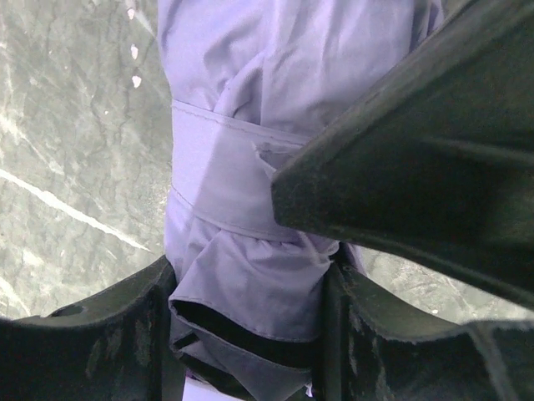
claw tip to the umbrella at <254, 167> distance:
0.07 m
